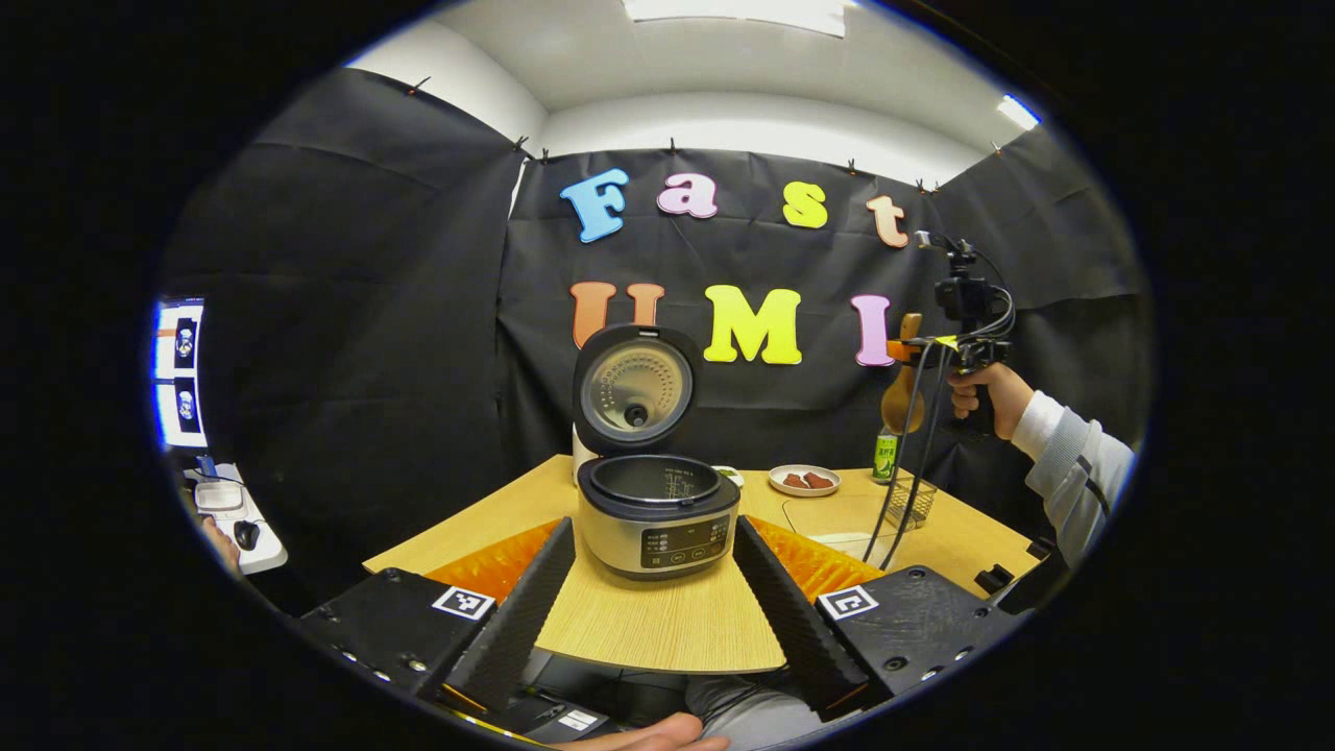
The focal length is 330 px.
Suppose the lid seen at column 637, row 363 gets towed away from the green bottle seen at column 888, row 441. Which side of the lid seen at column 637, row 363 is at the front, left or right?
left
Were the wrist camera rolled upside down about its lens axis, would the lid seen at column 637, row 363 show up to the left or right of the green bottle seen at column 888, row 441?
right
